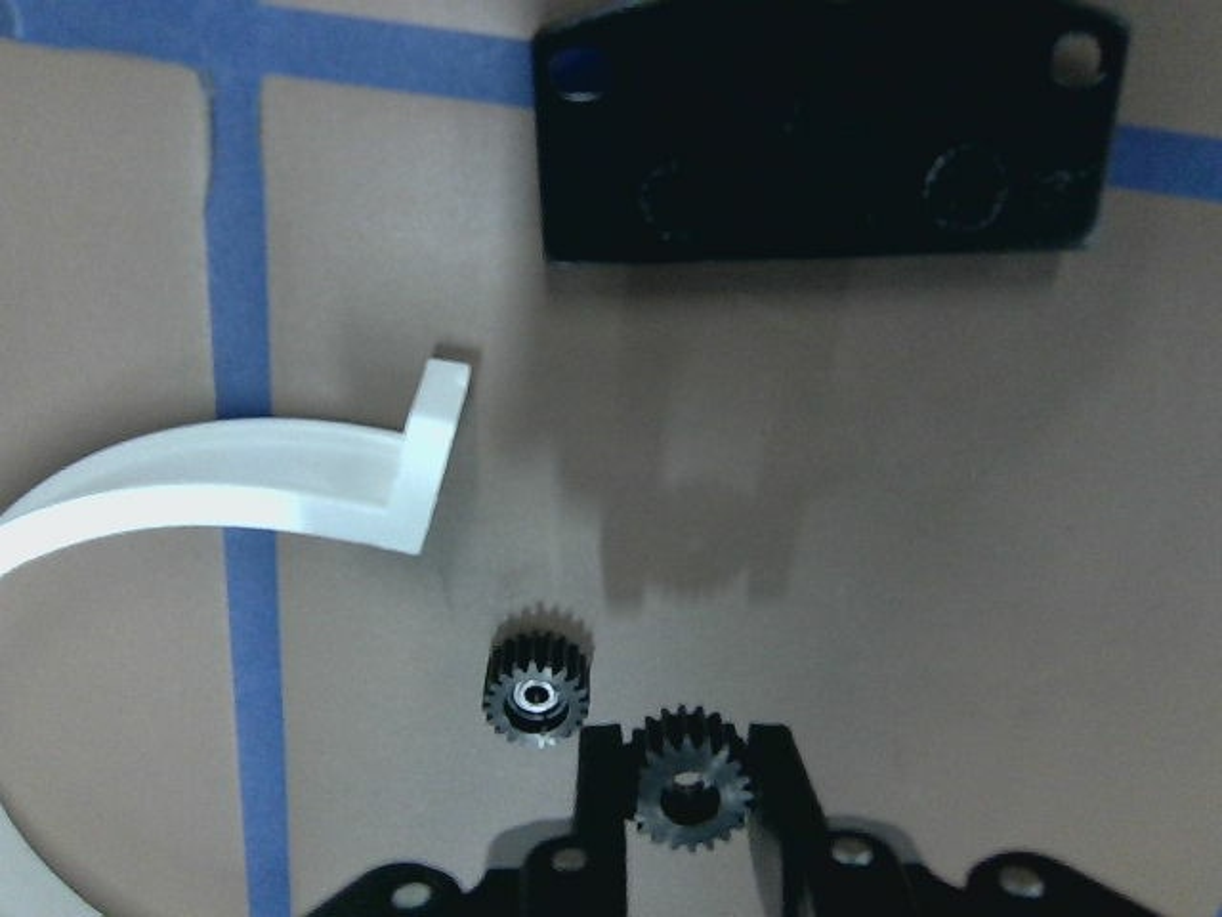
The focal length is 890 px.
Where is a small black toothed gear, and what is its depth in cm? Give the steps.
Location: (537, 682)
Edges: (536, 631), (536, 746)
Apparent size = 746 − 631 = 115 px
True size ≈ 2.3 cm
Depth = focal length × true size / apparent size = 890 × 2.3 / 115 = 17.8 cm
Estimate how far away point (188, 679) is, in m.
0.184
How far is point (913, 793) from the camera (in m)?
0.206
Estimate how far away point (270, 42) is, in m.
0.136
